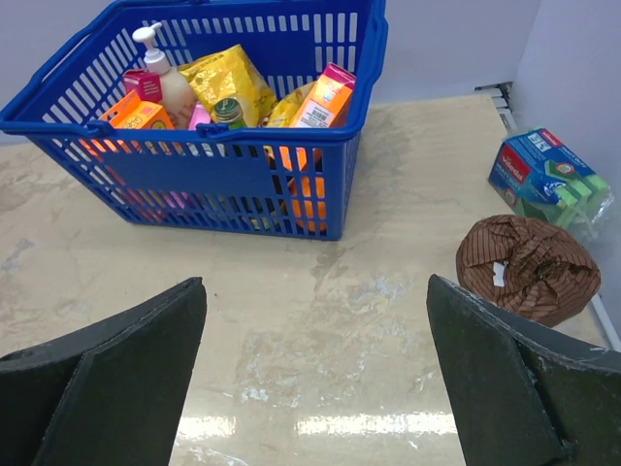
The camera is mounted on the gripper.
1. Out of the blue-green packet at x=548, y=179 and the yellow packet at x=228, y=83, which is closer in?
the blue-green packet
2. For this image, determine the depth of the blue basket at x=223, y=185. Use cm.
43.5 centimeters
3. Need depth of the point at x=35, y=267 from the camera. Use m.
0.544 meters
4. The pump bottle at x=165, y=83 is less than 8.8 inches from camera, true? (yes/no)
no
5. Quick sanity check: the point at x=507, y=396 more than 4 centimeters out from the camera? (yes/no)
yes
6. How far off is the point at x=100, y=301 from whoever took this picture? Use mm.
499 millimeters
